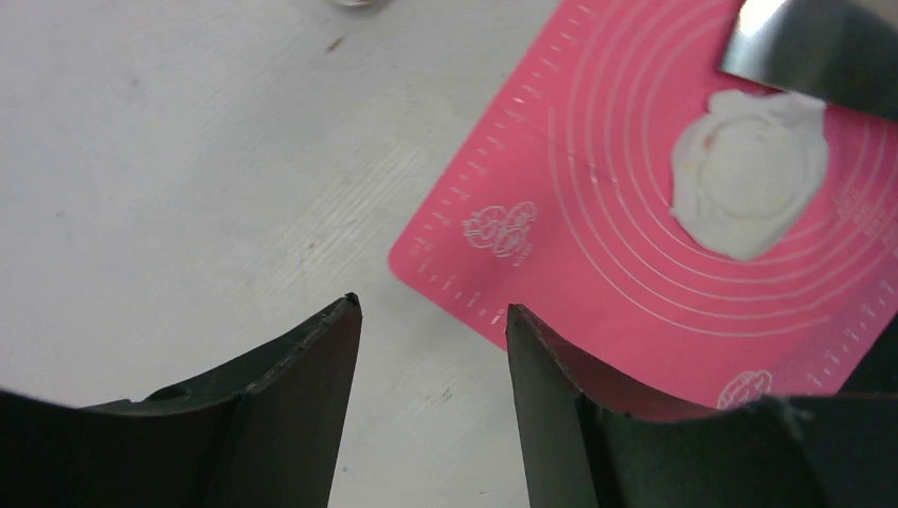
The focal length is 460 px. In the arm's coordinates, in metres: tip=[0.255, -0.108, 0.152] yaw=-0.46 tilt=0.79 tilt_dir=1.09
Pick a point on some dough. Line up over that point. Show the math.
Dough: pixel (753, 150)
Where the gripper would land: (434, 264)
Error right in the image ≈ 0.197 m
Error up in the image ≈ 0.073 m
Image right, in the arm's axes = (cos(yaw), sin(yaw)) = (cos(-0.46), sin(-0.46)) = (0.896, -0.444)
Image up, in the arm's axes = (-sin(yaw), cos(yaw)) = (0.444, 0.896)
Move = error right · image right + error up · image up = 0.197 · (0.896, -0.444) + 0.073 · (0.444, 0.896) = (0.209, -0.022) m
Target = tip + move = (0.255, -0.108) + (0.209, -0.022) = (0.464, -0.130) m
Distance to move = √(0.209² + (-0.022)²) = 0.210 m
Lined up to begin with (within 0.02 m)? 0.210 ≥ 0.02, so no
